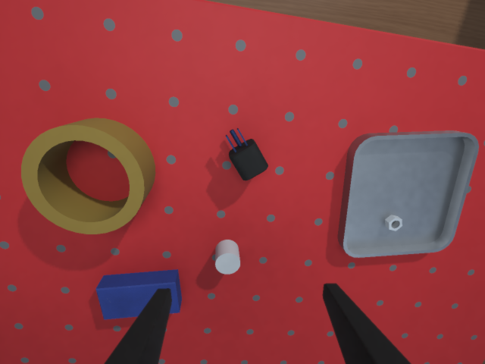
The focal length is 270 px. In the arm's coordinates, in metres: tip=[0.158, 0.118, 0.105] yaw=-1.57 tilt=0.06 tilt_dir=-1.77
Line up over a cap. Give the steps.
Cap: pixel (227, 257)
Where the gripper would land: (229, 170)
Offset right in the image ≈ -0.005 m
Offset up in the image ≈ -0.091 m
Image right, in the arm's axes = (cos(yaw), sin(yaw)) = (cos(-1.57), sin(-1.57)) = (0.001, -1.000)
Image up, in the arm's axes = (-sin(yaw), cos(yaw)) = (1.000, 0.001)
Move = offset right × image right + offset up × image up = -0.005 × (0.001, -1.000) + (-0.091) × (1.000, 0.001) = (-0.091, 0.005) m
Goal = tip + move = (0.158, 0.118) + (-0.091, 0.005) = (0.067, 0.123) m
Length of the move = √((-0.091)² + 0.005²) = 0.091 m
Lined up before moving (within 0.02 m)? 0.091 ≥ 0.02, so no
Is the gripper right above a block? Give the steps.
Block: pixel (136, 292)
Where the gripper would land: (229, 170)
Offset right in the image ≈ -0.109 m
Offset up in the image ≈ -0.132 m
Image right, in the arm's axes = (cos(yaw), sin(yaw)) = (cos(-1.57), sin(-1.57)) = (0.001, -1.000)
Image up, in the arm's axes = (-sin(yaw), cos(yaw)) = (1.000, 0.001)
Move = offset right × image right + offset up × image up = -0.109 × (0.001, -1.000) + (-0.132) × (1.000, 0.001) = (-0.132, 0.109) m
Goal = tip + move = (0.158, 0.118) + (-0.132, 0.109) = (0.026, 0.227) m
Length of the move = √((-0.132)² + 0.109²) = 0.171 m
Lined up (within 0.02 m)? 0.171 ≥ 0.02, so no
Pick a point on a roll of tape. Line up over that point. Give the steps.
Roll of tape: pixel (64, 192)
Where the gripper would land: (229, 170)
Offset right in the image ≈ -0.162 m
Offset up in the image ≈ -0.010 m
Image right, in the arm's axes = (cos(yaw), sin(yaw)) = (cos(-1.57), sin(-1.57)) = (0.001, -1.000)
Image up, in the arm's axes = (-sin(yaw), cos(yaw)) = (1.000, 0.001)
Move = offset right × image right + offset up × image up = -0.162 × (0.001, -1.000) + (-0.010) × (1.000, 0.001) = (-0.010, 0.162) m
Goal = tip + move = (0.158, 0.118) + (-0.010, 0.162) = (0.148, 0.280) m
Length of the move = √((-0.010)² + 0.162²) = 0.162 m
Lined up before moving (within 0.02 m)? 0.162 ≥ 0.02, so no
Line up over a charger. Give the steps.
Charger: pixel (246, 157)
Where the gripper would land: (229, 170)
Offset right in the image ≈ 0.015 m
Offset up in the image ≈ 0.023 m
Image right, in the arm's axes = (cos(yaw), sin(yaw)) = (cos(-1.57), sin(-1.57)) = (0.001, -1.000)
Image up, in the arm's axes = (-sin(yaw), cos(yaw)) = (1.000, 0.001)
Move = offset right × image right + offset up × image up = 0.015 × (0.001, -1.000) + 0.023 × (1.000, 0.001) = (0.023, -0.015) m
Goal = tip + move = (0.158, 0.118) + (0.023, -0.015) = (0.181, 0.103) m
Length of the move = √(0.023² + (-0.015)²) = 0.027 m
Lined up before moving (within 0.02 m)? 0.027 ≥ 0.02, so no
